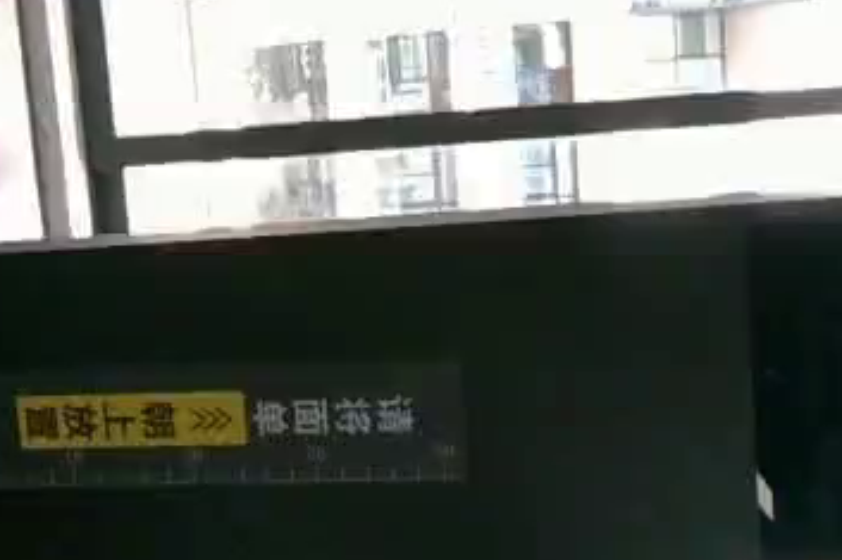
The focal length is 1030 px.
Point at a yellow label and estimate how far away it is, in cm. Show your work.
Pixel: (84, 418)
Opposite edges: (18, 422), (247, 418)
Span in pixels = sqrt((247 - 18)^2 + (422 - 418)^2) = 229 px
Physical span: about 9.1 cm
Depth = focal length * physical span / span in pixels = 1030 * 9.1 / 229 = 40.9 cm
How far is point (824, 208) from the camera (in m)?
0.352
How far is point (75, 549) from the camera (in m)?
0.401
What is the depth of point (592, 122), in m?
2.317
